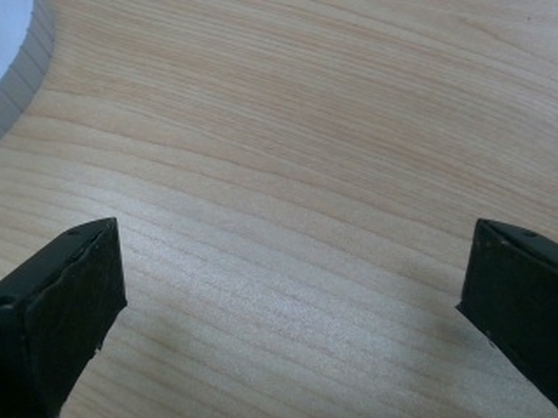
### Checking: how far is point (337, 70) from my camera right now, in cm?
About 15.1 cm.

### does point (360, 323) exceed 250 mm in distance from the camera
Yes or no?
no

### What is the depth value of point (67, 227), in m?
0.123 m or so.

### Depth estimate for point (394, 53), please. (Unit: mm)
155 mm or so.

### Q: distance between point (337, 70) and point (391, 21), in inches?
approx 1.4 in

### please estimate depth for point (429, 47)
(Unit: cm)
Around 15.6 cm.

